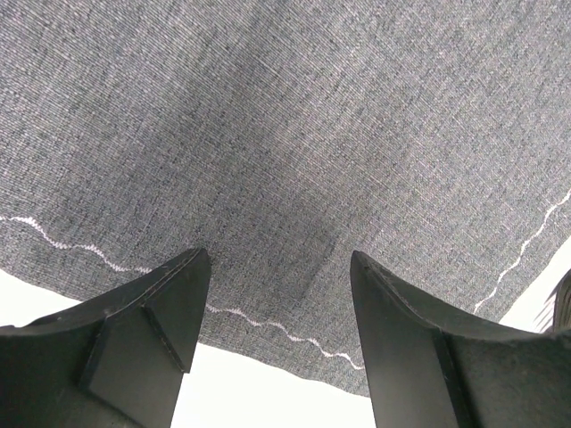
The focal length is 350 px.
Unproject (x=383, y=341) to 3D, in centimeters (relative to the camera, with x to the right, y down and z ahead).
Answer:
(2.5, 3.3, 9.2)

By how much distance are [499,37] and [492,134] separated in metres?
0.04

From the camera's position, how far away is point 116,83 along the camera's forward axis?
121mm

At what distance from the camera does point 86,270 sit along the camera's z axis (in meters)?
0.14

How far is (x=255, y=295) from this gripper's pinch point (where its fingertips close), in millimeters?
26

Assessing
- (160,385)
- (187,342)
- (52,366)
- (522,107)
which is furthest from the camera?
(522,107)

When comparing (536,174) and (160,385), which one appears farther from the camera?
(536,174)

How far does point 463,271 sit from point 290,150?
0.12 metres

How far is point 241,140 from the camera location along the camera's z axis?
13.9 centimetres

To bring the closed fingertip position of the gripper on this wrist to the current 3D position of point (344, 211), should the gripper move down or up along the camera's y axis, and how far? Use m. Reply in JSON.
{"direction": "up", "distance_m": 0.020}

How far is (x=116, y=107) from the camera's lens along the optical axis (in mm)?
123

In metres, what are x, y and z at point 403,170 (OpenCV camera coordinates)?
(0.054, -0.023, 0.162)

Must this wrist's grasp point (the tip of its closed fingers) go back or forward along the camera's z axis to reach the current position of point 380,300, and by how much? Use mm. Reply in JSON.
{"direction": "back", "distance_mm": 55}

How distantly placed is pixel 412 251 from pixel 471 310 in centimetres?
6.2

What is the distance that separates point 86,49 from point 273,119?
70 mm

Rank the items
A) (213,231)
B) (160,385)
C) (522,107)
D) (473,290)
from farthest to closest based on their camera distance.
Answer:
(473,290) → (522,107) → (213,231) → (160,385)

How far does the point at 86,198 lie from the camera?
0.426ft

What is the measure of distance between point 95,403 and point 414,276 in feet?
0.52

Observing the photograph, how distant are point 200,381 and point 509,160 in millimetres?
195

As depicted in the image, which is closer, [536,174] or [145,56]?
[145,56]

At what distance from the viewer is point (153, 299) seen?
88 mm

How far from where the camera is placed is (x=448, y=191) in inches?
6.75

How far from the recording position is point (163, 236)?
0.465 feet

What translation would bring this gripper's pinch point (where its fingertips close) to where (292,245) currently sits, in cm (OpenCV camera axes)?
(0.5, -0.4, 0.9)

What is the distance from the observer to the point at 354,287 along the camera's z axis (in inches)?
5.28

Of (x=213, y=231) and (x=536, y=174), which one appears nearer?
(x=213, y=231)

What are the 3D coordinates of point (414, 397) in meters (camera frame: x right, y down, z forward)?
(0.025, 0.036, 0.069)
